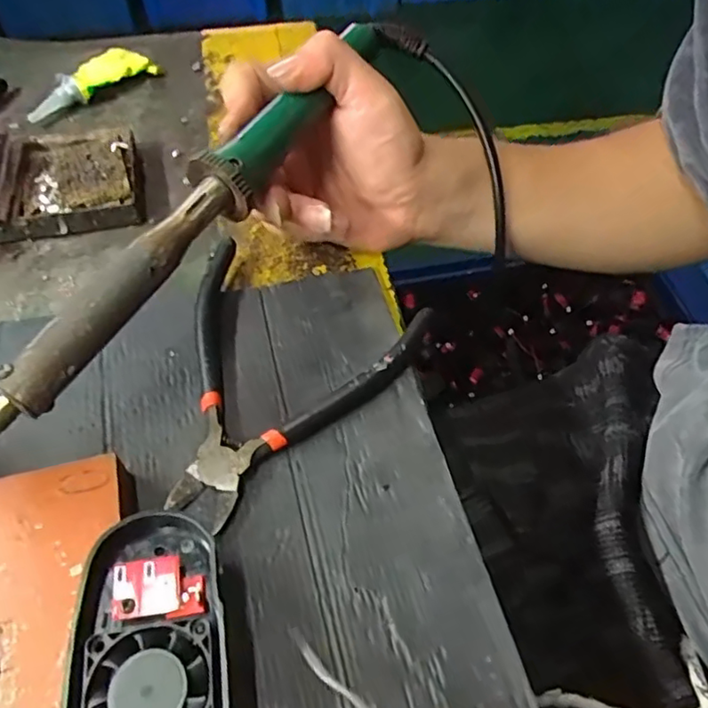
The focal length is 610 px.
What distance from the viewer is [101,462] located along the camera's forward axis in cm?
25.1

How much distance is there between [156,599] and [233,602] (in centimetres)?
3.6

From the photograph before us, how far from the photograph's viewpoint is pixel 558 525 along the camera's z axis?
13.93 inches

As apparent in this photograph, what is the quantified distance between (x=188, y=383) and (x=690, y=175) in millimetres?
305

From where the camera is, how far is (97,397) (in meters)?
0.290

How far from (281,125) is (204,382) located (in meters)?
0.126

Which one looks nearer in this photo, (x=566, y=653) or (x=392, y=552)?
(x=392, y=552)

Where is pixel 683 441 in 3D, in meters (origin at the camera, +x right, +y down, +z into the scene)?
(0.182, 0.048, 0.338)

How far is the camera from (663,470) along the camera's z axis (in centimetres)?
34.5

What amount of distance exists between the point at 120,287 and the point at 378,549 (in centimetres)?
14.7

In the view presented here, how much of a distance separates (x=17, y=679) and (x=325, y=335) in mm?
187

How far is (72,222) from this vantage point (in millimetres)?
348

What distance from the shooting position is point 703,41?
0.302 meters

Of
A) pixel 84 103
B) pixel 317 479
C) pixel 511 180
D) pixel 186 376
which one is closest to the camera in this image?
pixel 317 479

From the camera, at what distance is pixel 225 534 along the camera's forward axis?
25.5 cm

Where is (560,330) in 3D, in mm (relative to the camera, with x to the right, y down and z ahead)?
(338, -39, 997)

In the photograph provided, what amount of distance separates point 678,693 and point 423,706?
14.3cm

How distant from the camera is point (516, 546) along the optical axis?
1.151 ft

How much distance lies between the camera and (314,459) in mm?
278

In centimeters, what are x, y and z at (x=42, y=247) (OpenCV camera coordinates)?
(-17.7, -6.0, 34.7)

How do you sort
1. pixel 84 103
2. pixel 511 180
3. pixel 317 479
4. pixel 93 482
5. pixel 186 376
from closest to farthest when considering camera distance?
1. pixel 93 482
2. pixel 317 479
3. pixel 186 376
4. pixel 511 180
5. pixel 84 103

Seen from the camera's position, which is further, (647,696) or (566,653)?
(566,653)
